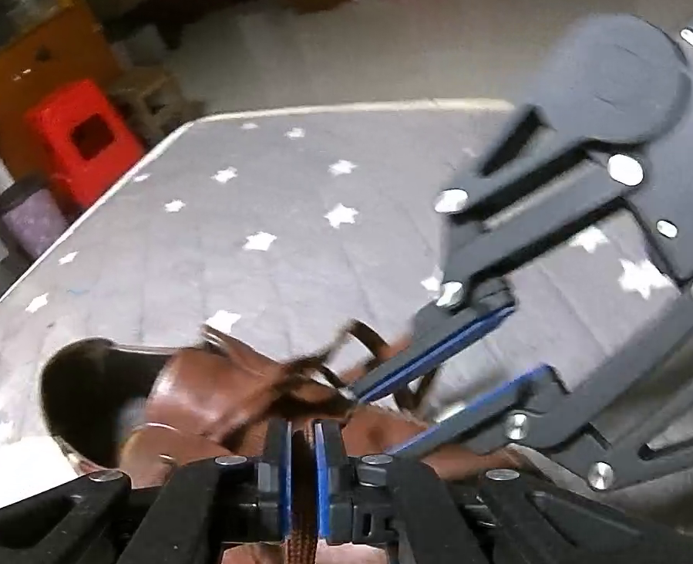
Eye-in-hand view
- So how far away from us is pixel x=585, y=68 in this picture in centimetres?
- I'd say 14.9 centimeters.
- How far is pixel x=400, y=258 from where the picture was taken in centimetres?
- Roughly 38.8 centimeters from the viewpoint.
- what is distance between pixel x=585, y=68 and pixel x=119, y=226
Give it in centimetres.
- That's roughly 51.7 centimeters.
- Calculate the distance from pixel x=149, y=10 to pixel x=190, y=438. Give it in centimetres.
- Straight line: 446.5 centimeters.
- From where the camera stands, is pixel x=149, y=10 or pixel x=254, y=56 closer?
- Pixel x=254, y=56 is nearer.
- Verify: pixel x=190, y=438 has smaller depth from the camera than pixel x=119, y=226.
- yes
- What's the distance from my viewpoint to pixel x=471, y=58 in centimetres?
- Somewhere near 235.0 centimeters.
